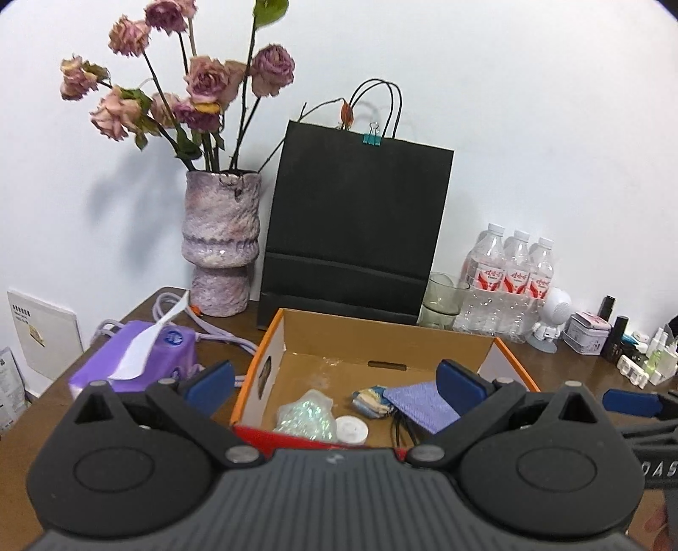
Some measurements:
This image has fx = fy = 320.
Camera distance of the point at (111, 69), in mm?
448 mm.

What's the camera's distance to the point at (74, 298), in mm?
643 mm.

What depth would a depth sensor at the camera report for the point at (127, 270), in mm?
610 mm.

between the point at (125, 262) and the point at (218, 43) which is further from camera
The point at (125, 262).

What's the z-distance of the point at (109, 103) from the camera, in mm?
271 mm.

